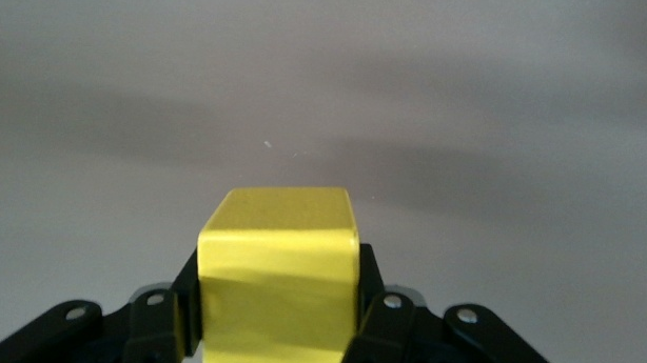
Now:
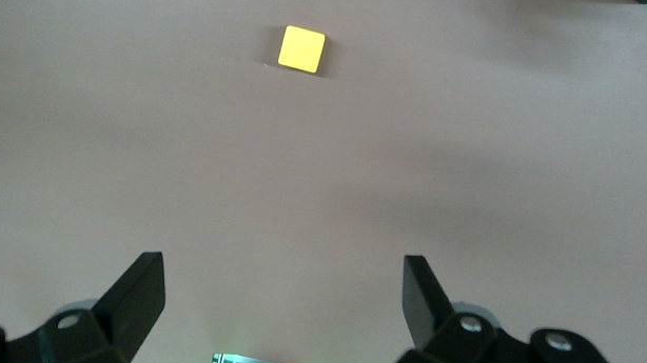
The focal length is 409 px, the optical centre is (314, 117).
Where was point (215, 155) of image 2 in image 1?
hidden
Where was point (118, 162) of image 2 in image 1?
[43, 287]
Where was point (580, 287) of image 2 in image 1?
out of view
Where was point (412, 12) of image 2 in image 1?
[522, 53]
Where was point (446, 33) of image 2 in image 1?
[579, 88]
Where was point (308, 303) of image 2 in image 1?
out of view
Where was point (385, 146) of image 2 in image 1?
[460, 263]
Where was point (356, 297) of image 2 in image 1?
out of view
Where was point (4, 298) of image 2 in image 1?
out of view
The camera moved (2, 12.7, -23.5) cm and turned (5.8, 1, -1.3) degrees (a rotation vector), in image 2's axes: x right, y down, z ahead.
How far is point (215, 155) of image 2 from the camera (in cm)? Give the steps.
Match in image 1: hidden, so can't triangulate
Estimated depth ≈ 59.2 cm
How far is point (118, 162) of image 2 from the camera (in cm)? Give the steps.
Match in image 1: (43, 287)
Lens distortion: small
With the camera's turn undone = (43, 287) rotated by (-5.8, -1, 1.3) degrees = (14, 334)
Parallax in y = 334 − 162 = 172 px
Pixels from centre = 334 − 117 = 217 px
Depth = (focal length × move down − pixels from centre × move ahead) / parallax = (409 × 12.7 − 217 × (-23.5)) / 172 = (5194.3 − (-5099.5)) / 172 = 10293.8 / 172 = 59.8 cm
